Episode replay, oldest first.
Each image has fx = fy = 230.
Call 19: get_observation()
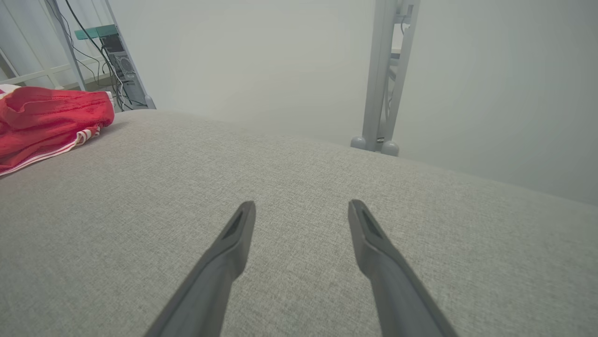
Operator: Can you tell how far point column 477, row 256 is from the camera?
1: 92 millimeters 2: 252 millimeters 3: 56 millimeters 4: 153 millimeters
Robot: 4
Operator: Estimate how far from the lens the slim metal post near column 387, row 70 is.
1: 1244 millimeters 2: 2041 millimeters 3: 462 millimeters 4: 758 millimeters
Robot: 3
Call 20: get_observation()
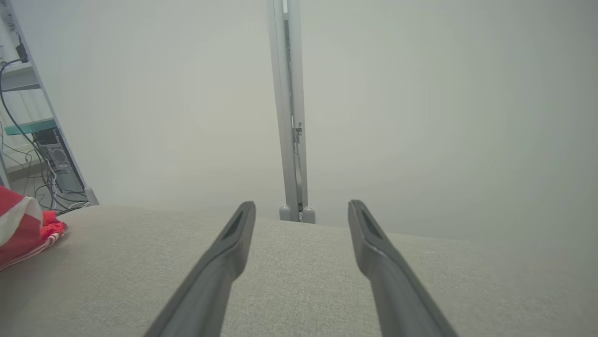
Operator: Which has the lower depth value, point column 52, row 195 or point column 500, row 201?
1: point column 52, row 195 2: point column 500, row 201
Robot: 2
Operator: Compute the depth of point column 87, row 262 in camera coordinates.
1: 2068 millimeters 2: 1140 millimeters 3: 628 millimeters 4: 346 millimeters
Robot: 4
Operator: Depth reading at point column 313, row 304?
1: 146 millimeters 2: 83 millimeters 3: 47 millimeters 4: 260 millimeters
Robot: 4
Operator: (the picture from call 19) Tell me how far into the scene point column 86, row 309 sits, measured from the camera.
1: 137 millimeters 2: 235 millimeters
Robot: 1
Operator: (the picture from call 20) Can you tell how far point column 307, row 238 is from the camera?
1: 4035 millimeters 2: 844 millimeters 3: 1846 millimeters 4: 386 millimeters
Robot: 4
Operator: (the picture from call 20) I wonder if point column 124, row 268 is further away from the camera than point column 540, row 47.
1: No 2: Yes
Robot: 1
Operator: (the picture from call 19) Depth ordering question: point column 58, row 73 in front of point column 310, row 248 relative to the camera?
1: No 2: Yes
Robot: 1
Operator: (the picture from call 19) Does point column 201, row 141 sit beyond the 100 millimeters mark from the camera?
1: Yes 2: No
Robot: 1
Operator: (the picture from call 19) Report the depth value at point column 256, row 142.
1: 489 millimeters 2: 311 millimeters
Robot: 2
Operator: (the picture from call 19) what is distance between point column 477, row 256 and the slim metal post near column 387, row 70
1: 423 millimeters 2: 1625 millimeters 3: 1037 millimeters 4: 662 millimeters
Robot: 1
